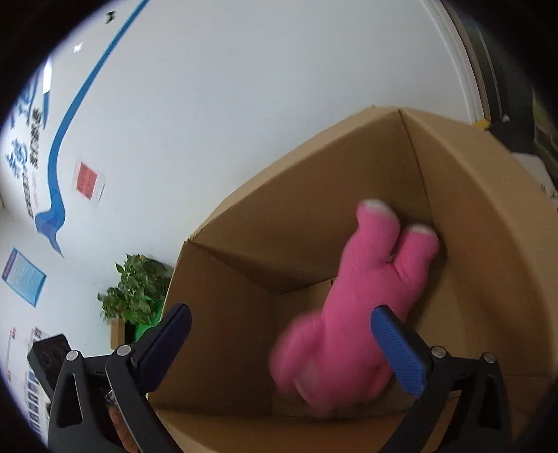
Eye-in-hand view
the point at (314, 81) vs the point at (194, 216) nearer camera: point at (314, 81)
relative depth the point at (230, 301) wrt the point at (199, 369) (inches): 4.8
camera depth of the point at (402, 307) (inches): 10.5
the point at (242, 98) camera depth (inches): 18.4
the point at (119, 209) distance from viewpoint (inches): 32.5
